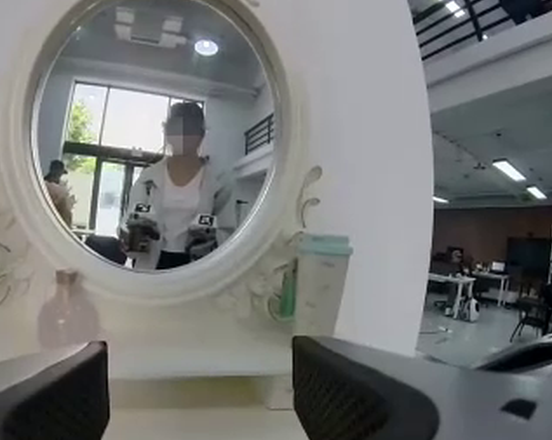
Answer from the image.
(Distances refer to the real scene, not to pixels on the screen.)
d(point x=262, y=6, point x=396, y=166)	0.510 m
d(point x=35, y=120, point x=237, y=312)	0.471 m
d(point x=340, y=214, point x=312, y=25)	0.452 m
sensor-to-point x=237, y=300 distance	0.449 m
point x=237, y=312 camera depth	0.450 m
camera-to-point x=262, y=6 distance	0.454 m
